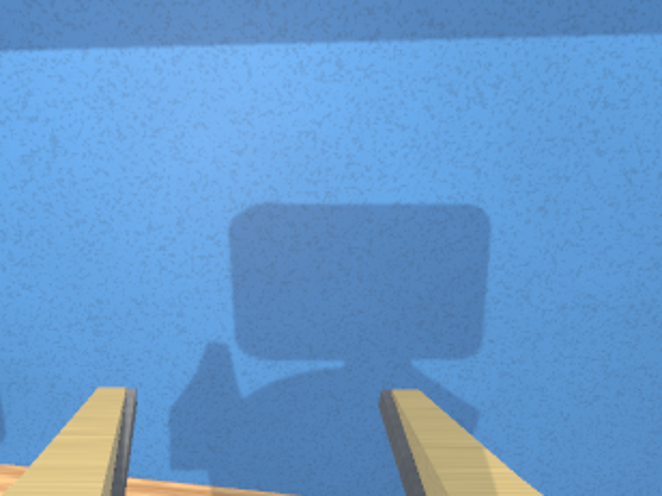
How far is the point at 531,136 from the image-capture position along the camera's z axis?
267 millimetres

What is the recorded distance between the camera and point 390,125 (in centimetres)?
25.3

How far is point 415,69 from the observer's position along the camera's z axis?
245mm

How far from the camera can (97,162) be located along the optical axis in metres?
0.24

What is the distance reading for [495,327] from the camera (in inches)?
12.20

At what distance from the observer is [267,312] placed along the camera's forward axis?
28.3cm

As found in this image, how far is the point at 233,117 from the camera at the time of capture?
239 mm
